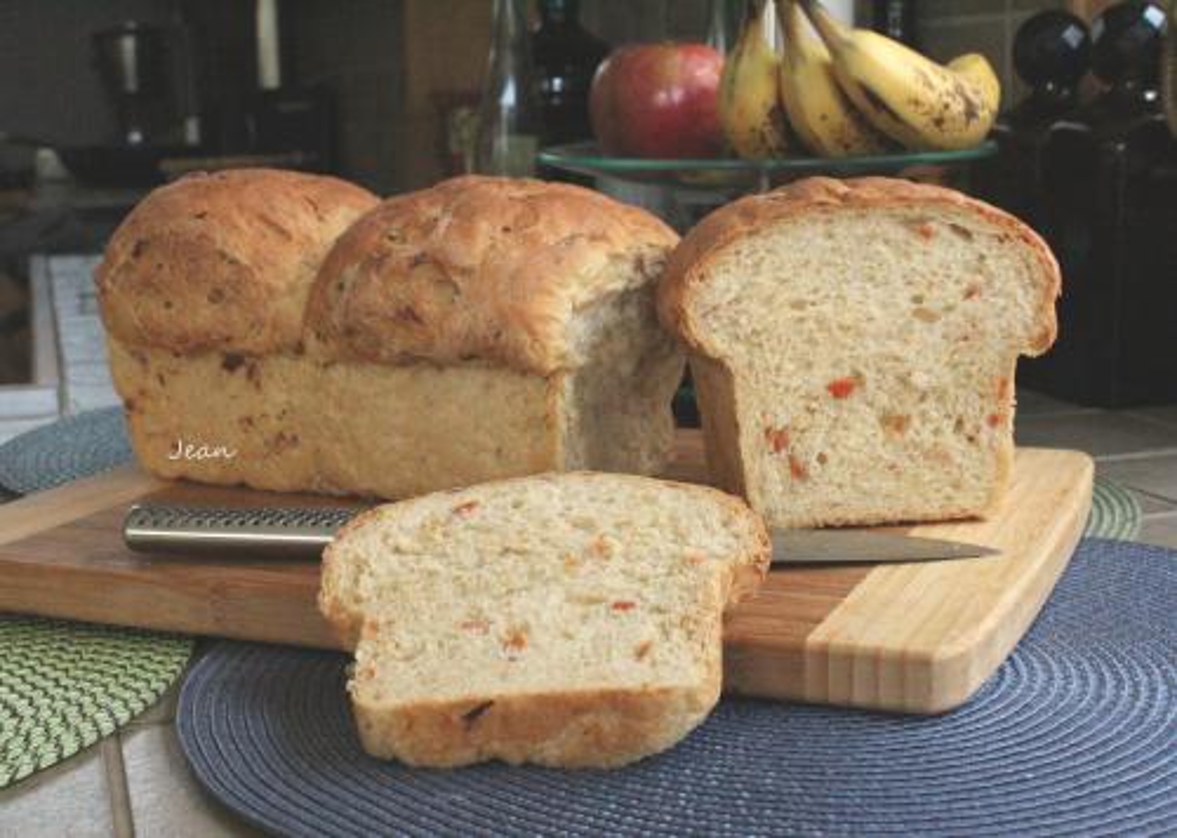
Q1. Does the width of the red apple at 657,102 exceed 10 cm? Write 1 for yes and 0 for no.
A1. 0

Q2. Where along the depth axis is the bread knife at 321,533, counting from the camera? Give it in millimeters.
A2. The bread knife at 321,533 sits 931 mm from the camera.

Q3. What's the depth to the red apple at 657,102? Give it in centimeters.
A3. In camera coordinates, the red apple at 657,102 has a depth of 127.4 cm.

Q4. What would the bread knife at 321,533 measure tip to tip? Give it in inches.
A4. Lengthwise, the bread knife at 321,533 comes in at around 12.9 in.

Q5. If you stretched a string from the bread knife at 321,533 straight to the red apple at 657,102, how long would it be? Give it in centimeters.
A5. The vector from the bread knife at 321,533 to the red apple at 657,102 has a length of 42.3 cm.

